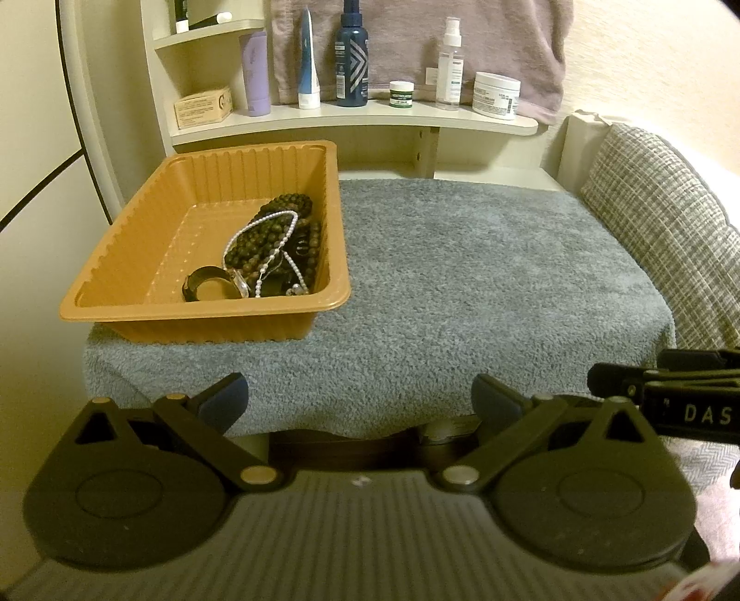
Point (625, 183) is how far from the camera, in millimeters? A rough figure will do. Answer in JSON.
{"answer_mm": 340}
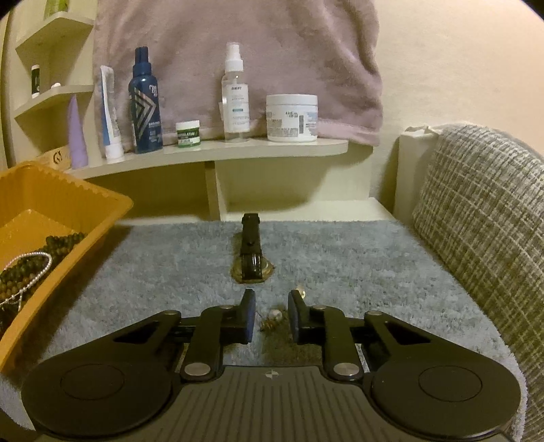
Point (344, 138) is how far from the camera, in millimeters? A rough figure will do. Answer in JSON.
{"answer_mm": 314}
